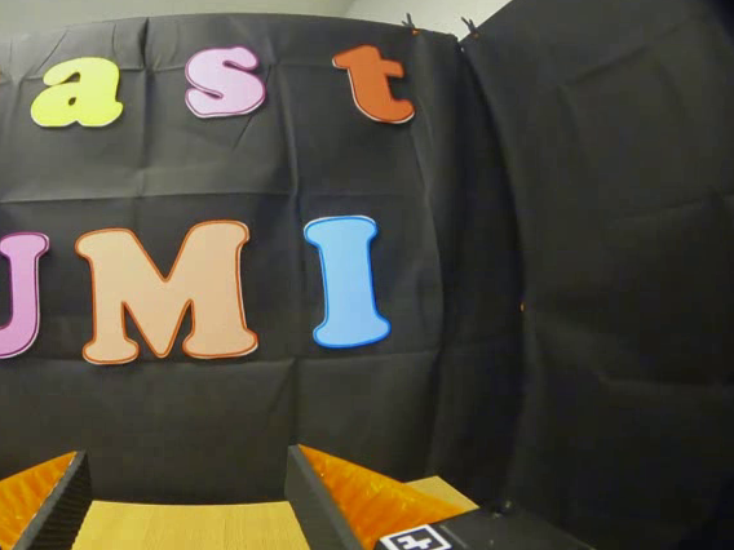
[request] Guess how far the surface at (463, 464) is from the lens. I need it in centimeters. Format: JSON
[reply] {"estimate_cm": 101.8}
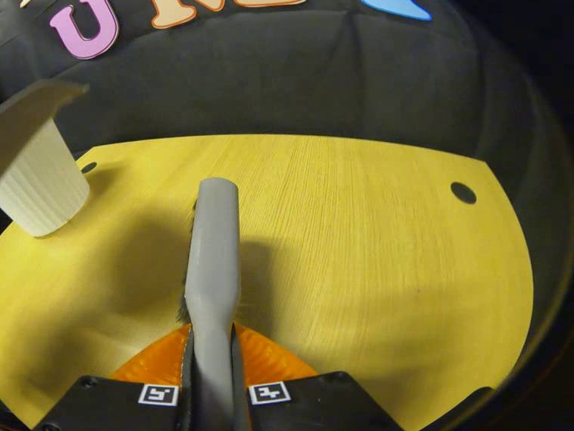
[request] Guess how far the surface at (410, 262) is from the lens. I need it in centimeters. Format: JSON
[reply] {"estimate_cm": 25.9}
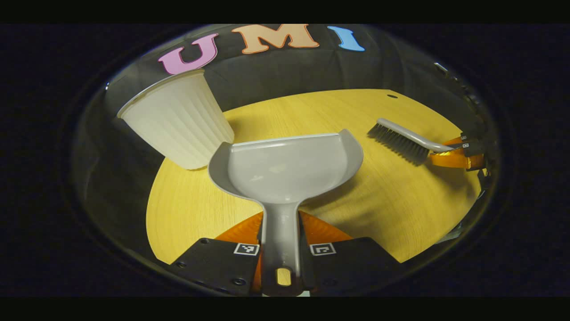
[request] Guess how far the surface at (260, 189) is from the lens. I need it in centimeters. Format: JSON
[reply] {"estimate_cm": 18.0}
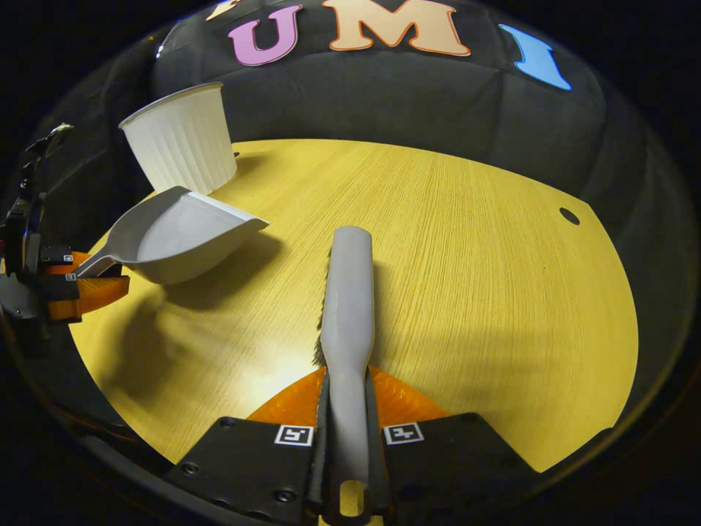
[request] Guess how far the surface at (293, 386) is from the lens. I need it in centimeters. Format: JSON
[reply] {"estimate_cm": 10.3}
